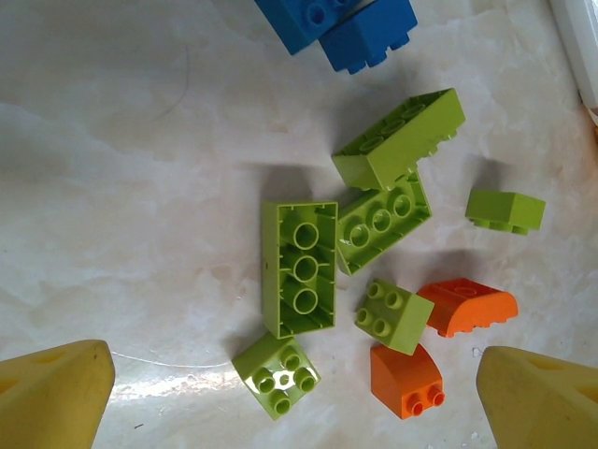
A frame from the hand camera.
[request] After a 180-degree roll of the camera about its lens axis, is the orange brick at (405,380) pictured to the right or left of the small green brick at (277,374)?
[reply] left
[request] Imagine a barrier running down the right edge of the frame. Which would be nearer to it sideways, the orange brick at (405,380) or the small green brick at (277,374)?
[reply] the orange brick
